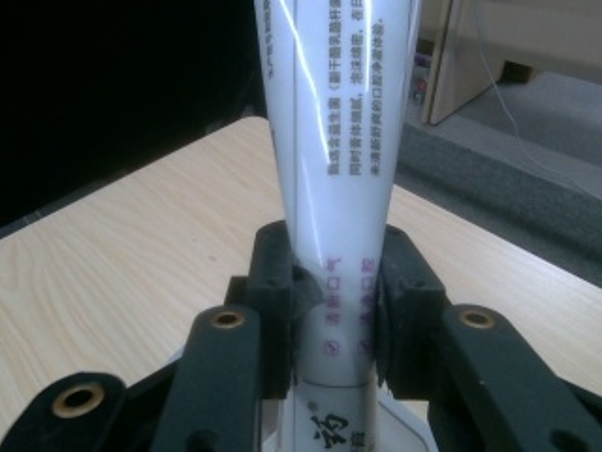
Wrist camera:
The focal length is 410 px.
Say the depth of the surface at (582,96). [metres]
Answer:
1.894 m
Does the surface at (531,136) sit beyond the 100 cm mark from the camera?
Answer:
Yes
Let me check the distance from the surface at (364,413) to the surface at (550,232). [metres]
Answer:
1.449 m
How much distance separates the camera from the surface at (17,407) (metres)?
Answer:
0.292 m
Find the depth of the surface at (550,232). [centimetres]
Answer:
131.3 cm
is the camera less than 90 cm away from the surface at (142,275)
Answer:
Yes
